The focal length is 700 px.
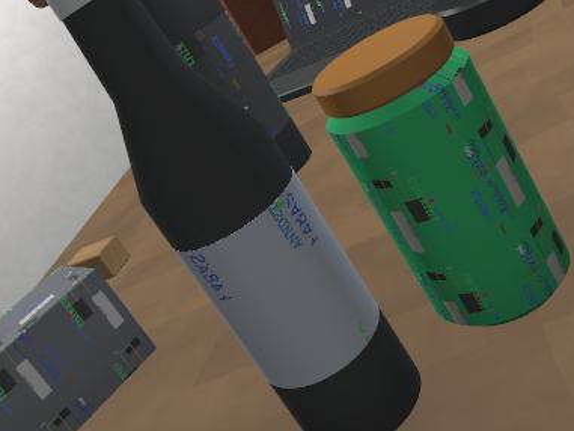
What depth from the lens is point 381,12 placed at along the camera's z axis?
3.106ft

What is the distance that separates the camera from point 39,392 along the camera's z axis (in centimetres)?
44.4

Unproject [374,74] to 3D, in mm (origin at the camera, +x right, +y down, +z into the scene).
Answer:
(34, -56, 276)

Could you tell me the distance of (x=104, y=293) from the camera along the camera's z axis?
0.472 metres

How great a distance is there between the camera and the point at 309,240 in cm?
28.2

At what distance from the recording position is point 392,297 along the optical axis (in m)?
0.393

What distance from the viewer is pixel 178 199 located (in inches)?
10.31

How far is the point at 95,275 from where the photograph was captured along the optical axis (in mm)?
469

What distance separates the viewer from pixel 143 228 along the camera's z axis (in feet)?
2.470

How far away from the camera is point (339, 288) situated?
29.1 centimetres
